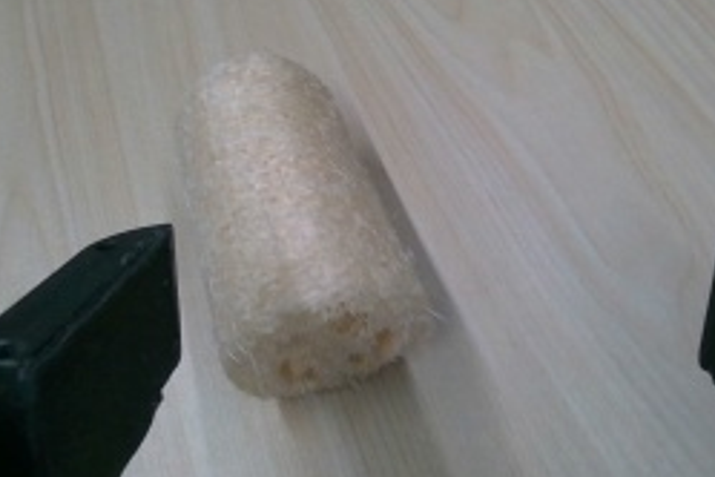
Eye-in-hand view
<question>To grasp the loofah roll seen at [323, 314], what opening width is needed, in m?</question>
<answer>My estimate is 0.042 m.</answer>
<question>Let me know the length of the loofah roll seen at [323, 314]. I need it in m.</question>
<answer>Somewhere around 0.086 m.</answer>
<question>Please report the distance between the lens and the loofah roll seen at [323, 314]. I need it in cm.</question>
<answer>About 12.4 cm from the camera.</answer>
